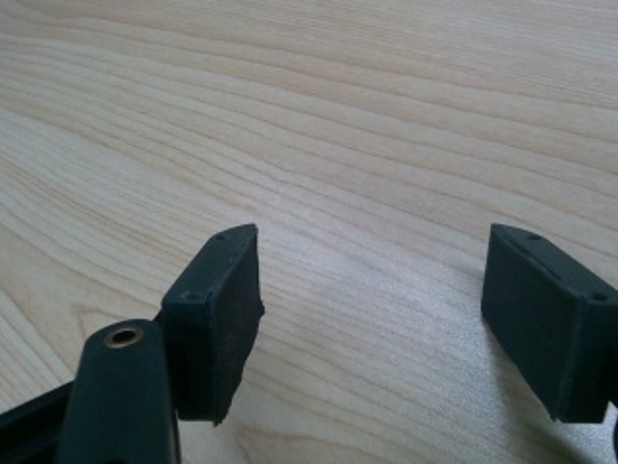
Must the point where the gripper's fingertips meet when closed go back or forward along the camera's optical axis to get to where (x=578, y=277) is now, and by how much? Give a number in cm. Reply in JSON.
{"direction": "back", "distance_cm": 4.6}

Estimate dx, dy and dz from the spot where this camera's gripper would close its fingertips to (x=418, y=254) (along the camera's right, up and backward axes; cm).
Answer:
(1.5, 0.0, -0.7)

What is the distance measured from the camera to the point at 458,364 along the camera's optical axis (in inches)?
3.94

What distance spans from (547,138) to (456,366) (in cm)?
7.7

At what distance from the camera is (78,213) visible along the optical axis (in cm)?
16.8

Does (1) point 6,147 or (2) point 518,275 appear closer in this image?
(2) point 518,275

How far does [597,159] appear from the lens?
11.7 centimetres

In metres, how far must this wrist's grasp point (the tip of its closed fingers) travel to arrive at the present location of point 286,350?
0.034

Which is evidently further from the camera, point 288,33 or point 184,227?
point 288,33

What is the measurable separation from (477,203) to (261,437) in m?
0.087

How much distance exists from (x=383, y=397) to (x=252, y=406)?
0.034 m

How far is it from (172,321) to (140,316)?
0.074 m

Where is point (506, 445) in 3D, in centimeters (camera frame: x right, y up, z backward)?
(4.3, -4.7, -8.9)

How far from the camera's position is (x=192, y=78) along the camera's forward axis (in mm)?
195

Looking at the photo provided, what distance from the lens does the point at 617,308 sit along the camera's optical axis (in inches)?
2.35

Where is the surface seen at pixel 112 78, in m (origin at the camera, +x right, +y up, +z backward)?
(-0.097, 0.076, -0.214)

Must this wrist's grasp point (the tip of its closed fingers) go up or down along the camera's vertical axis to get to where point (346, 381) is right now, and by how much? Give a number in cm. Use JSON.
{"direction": "down", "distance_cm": 3.1}

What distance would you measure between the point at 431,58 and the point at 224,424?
0.143 meters

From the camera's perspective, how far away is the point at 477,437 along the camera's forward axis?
0.299ft

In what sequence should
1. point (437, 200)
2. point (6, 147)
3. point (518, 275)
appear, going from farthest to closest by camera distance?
point (6, 147) > point (437, 200) > point (518, 275)

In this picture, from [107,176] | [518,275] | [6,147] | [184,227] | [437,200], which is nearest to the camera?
[518,275]

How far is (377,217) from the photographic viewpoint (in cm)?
12.8

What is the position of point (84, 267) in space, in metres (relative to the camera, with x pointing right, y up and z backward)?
(-0.079, -0.013, -0.152)

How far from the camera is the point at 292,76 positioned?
6.91 inches

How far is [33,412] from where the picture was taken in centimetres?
6.4

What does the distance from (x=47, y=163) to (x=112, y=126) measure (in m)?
0.032

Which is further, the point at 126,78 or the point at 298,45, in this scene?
the point at 126,78
